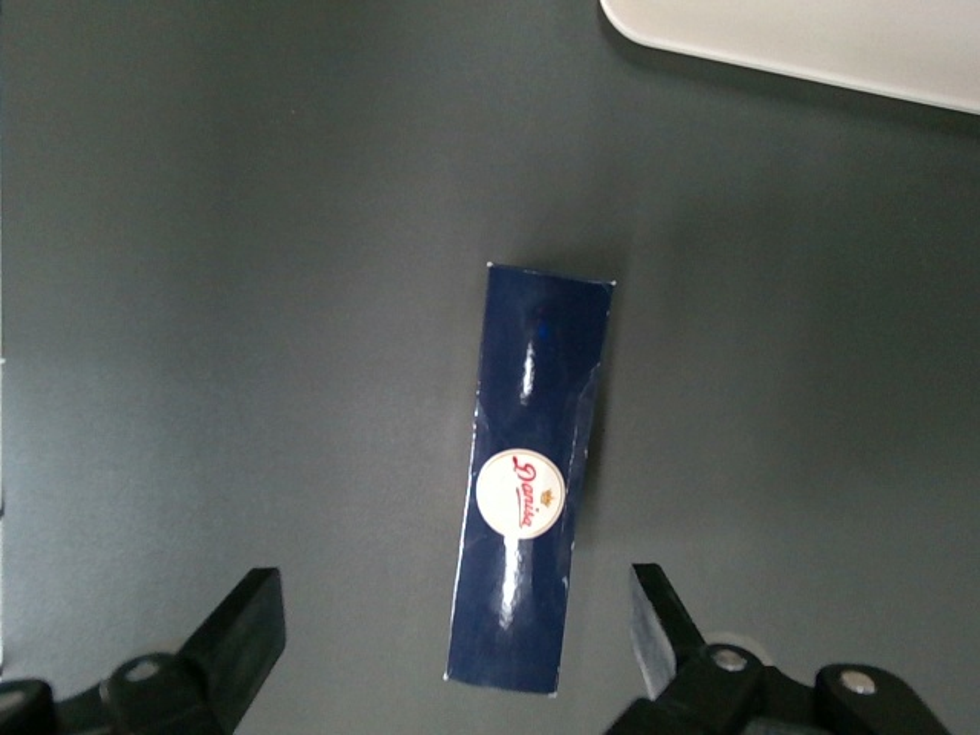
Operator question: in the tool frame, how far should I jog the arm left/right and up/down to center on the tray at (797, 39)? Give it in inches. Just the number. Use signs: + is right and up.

[6.1, 7.4]

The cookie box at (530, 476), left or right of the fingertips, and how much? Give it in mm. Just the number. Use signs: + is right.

24

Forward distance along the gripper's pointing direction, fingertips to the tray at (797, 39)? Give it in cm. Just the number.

14.3

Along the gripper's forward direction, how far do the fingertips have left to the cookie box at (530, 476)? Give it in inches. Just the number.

1.3

